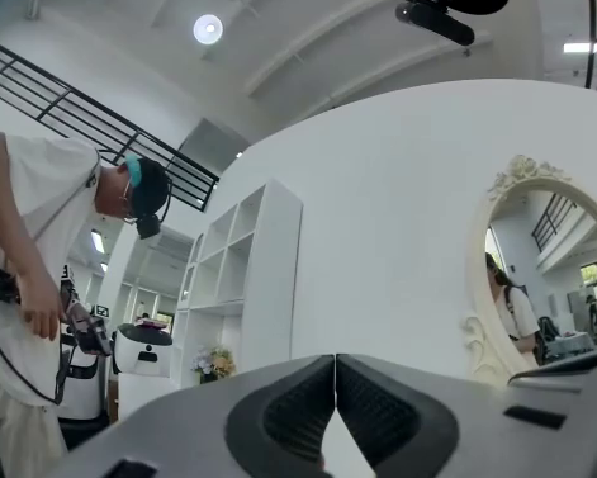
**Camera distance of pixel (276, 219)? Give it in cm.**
95.5 cm

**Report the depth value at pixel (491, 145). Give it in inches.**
19.0 in

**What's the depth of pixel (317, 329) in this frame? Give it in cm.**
71.9 cm

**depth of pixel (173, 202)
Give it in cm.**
263.8 cm

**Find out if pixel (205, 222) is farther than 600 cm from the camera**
No

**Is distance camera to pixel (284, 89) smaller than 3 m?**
No

